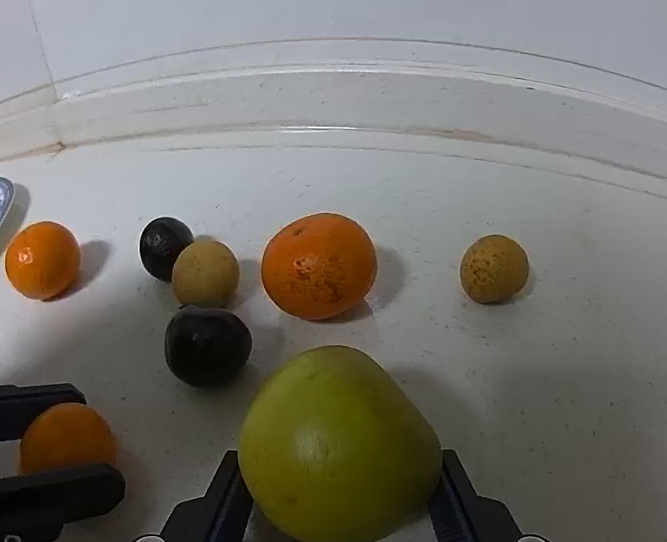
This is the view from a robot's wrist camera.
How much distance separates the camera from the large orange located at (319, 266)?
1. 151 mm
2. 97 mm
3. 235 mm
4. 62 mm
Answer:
1
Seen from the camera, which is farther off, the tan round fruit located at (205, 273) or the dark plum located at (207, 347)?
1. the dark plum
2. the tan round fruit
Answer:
2
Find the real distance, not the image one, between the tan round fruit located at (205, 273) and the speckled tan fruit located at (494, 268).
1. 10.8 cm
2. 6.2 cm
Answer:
1
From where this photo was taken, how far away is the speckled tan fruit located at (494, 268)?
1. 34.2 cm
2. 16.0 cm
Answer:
2
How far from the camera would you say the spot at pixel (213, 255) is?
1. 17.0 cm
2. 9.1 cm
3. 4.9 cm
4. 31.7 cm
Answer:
1
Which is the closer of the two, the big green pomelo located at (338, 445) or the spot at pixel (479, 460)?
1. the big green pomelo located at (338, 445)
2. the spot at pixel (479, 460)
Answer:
1
